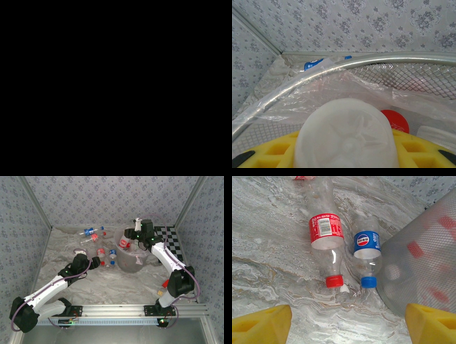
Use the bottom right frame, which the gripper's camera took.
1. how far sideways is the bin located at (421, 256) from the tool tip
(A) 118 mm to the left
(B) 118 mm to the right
B
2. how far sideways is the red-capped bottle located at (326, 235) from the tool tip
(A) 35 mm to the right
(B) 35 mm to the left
B
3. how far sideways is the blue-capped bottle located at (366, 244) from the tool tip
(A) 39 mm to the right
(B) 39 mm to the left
A
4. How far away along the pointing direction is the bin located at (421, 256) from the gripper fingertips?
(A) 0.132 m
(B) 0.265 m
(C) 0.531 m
A
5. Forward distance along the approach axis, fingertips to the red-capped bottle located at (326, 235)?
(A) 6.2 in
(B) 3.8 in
A
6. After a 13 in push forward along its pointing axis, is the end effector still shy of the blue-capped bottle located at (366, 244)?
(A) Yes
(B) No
B
